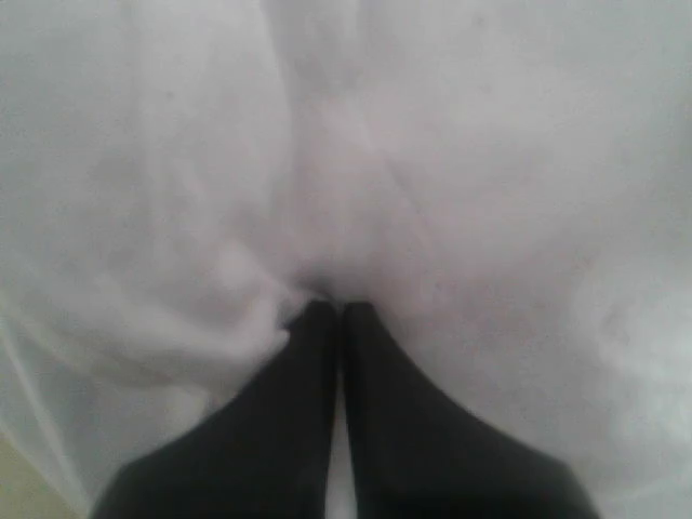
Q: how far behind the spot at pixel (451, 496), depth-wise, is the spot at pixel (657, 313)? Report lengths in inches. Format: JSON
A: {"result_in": 3.4}
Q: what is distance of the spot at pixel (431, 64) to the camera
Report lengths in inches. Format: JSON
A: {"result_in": 4.7}
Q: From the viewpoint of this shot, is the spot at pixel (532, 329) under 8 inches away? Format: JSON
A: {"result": true}
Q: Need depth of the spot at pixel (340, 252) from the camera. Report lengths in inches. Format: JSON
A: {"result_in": 4.9}
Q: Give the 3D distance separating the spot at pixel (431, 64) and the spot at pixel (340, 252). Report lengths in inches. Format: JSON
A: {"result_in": 1.9}
